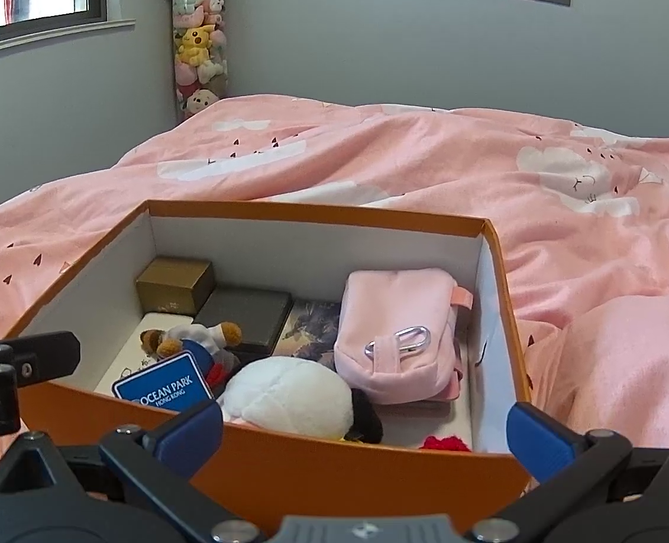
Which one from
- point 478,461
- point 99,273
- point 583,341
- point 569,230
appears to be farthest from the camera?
point 569,230

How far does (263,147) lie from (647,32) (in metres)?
1.82

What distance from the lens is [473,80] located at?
1785mm

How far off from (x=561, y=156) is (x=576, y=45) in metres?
1.45

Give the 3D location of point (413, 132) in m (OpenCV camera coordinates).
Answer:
(0.104, -0.190, 0.576)

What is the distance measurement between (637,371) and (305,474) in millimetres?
184

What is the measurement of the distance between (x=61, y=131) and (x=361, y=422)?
1697 mm

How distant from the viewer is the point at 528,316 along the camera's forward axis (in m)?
0.37

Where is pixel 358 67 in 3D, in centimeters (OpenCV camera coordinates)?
(9.6, -95.0, 190.7)

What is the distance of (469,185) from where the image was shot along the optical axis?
0.50 m

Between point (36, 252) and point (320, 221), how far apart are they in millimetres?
365

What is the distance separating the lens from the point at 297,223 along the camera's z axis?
0.35m

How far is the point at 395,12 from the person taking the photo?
1728 millimetres

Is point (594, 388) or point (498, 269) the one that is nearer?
point (594, 388)

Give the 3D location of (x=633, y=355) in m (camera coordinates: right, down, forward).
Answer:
(0.171, 0.046, 0.209)

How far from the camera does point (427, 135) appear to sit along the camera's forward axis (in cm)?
56.8

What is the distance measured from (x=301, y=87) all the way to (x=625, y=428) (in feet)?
6.93

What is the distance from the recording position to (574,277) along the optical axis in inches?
16.13

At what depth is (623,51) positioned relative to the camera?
1.48 meters

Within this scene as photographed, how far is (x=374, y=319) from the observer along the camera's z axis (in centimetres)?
31.0

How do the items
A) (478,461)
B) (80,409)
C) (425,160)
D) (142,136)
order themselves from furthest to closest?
(142,136) → (425,160) → (80,409) → (478,461)

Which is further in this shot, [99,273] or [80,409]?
[99,273]

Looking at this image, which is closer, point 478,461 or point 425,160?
point 478,461
